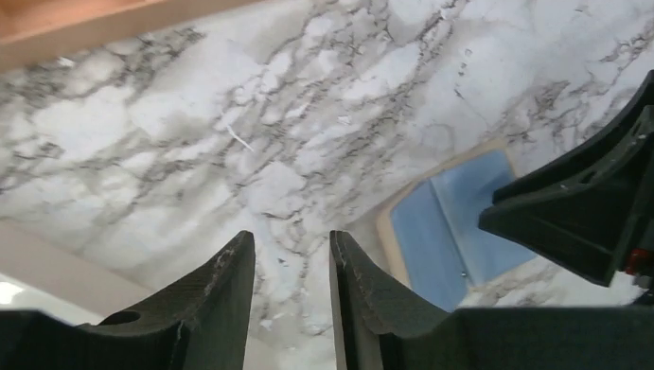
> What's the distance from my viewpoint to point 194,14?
About 0.274 m
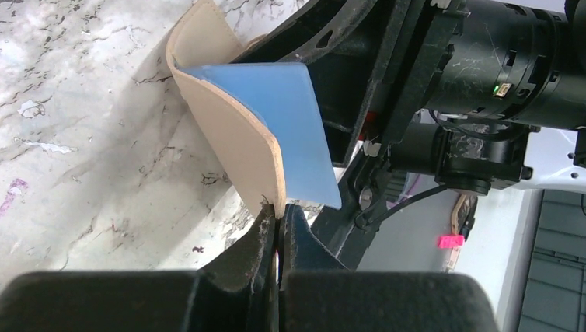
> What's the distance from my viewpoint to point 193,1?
About 0.196 m
